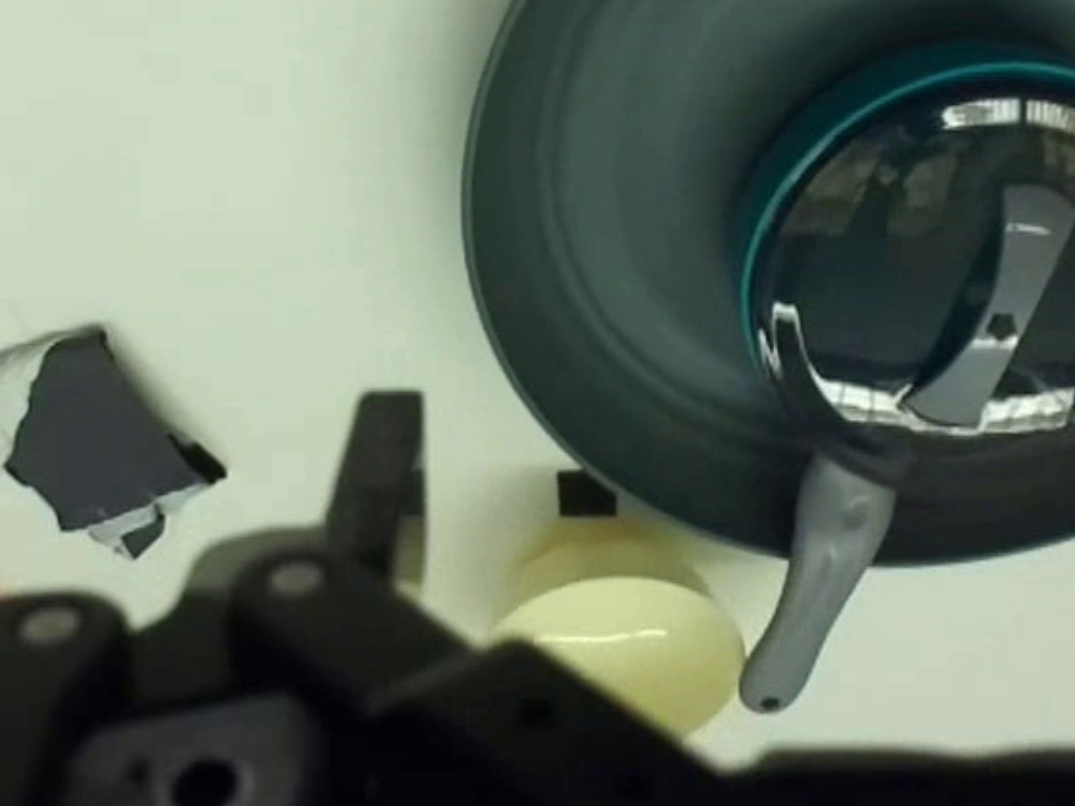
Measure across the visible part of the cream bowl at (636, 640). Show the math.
Actual size ≈ 7.4 cm
Edges: (526, 559), (738, 675)
Apparent size = √((738 - 526)² + (675 - 559)²) = 242 px
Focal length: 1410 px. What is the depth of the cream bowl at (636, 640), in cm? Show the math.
Distance = focal length · actual size / apparent size = 1410 · 7.4 / 242 = 43.1 cm
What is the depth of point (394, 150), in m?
0.367
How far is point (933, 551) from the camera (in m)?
0.400
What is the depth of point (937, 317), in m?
0.342
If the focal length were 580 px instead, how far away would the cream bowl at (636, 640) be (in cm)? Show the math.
Distance = focal length · actual size / apparent size = 580 · 7.4 / 242 = 17.7 cm
